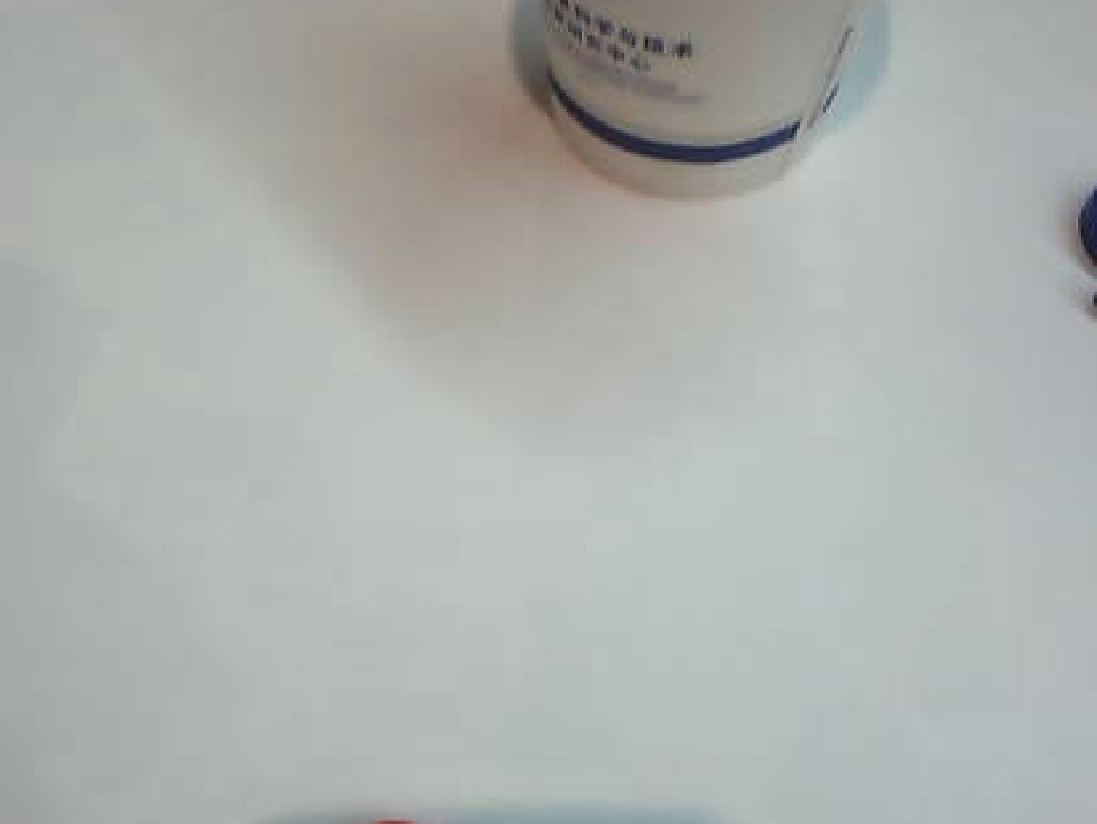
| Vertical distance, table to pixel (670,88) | 3.0 cm |
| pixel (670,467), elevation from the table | 0.0 cm |
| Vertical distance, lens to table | 17.5 cm |
